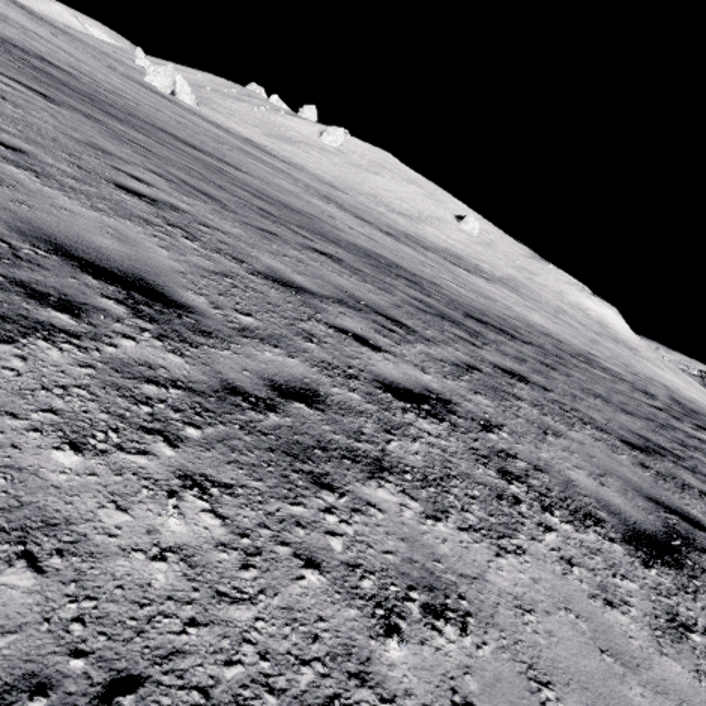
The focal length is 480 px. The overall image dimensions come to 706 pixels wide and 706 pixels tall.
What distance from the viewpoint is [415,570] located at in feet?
6.50

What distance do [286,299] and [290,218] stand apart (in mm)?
7757

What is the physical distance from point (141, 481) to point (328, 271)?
20.6 ft

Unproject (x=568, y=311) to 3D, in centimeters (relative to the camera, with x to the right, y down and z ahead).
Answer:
(2550, -500, 5790)

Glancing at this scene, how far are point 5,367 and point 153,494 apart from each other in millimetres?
785

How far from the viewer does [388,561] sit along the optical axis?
6.37ft

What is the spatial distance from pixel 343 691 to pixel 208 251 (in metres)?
4.34

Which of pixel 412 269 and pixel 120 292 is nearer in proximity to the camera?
pixel 120 292

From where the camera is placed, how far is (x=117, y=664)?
1.09 metres

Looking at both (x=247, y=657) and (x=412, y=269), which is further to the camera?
(x=412, y=269)

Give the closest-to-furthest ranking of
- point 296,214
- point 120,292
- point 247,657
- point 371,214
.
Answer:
1. point 247,657
2. point 120,292
3. point 296,214
4. point 371,214

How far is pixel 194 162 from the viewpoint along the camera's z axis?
40.3 ft

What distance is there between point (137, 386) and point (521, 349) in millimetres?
10843

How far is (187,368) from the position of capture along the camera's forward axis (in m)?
2.48

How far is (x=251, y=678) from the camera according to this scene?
4.03 feet

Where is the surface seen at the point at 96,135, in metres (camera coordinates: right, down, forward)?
(-4.39, -3.73, 8.04)

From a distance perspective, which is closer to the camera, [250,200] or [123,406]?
[123,406]

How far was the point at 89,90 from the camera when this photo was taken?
15918mm

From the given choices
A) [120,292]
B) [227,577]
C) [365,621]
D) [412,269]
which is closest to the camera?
[227,577]

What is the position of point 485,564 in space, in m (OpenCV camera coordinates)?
(0.62, 0.99, 2.31)

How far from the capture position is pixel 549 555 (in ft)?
9.00

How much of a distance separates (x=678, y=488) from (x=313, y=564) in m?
6.25

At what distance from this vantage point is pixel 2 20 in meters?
24.8
